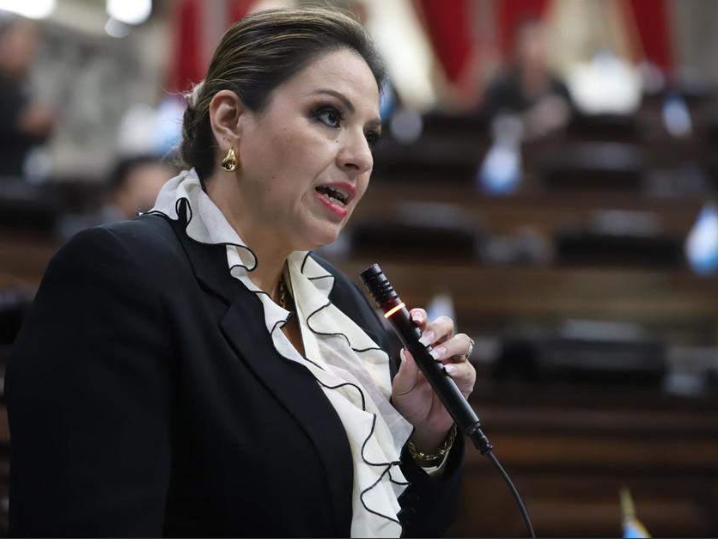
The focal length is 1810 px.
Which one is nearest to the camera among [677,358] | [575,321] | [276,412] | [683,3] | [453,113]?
[276,412]

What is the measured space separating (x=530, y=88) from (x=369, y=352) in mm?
8676

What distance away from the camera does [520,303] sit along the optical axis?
6.18m

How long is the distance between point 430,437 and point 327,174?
39 centimetres

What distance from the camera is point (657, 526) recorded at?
339cm

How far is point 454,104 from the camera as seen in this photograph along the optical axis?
15.4 m

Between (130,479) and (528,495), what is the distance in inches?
68.6

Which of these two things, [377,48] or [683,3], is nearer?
[377,48]

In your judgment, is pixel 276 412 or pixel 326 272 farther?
pixel 326 272

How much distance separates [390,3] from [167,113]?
592 centimetres

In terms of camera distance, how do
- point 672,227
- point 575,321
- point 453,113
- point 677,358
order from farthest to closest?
1. point 453,113
2. point 672,227
3. point 575,321
4. point 677,358

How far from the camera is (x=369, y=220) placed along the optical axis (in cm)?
626

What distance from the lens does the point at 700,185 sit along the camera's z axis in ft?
28.1

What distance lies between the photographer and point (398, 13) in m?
16.7

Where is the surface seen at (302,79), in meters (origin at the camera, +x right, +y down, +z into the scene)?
(-0.07, -0.23, 2.21)

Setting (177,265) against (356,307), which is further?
(356,307)

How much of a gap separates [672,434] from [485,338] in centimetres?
211

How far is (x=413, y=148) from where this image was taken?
820cm

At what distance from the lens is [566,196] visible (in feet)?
25.6

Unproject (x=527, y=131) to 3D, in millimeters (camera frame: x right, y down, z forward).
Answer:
(954, -782, 10250)

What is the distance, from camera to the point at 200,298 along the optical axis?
206 cm

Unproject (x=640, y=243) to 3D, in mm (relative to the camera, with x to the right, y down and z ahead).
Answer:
(959, -88, 6180)

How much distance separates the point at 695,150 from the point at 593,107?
202 inches
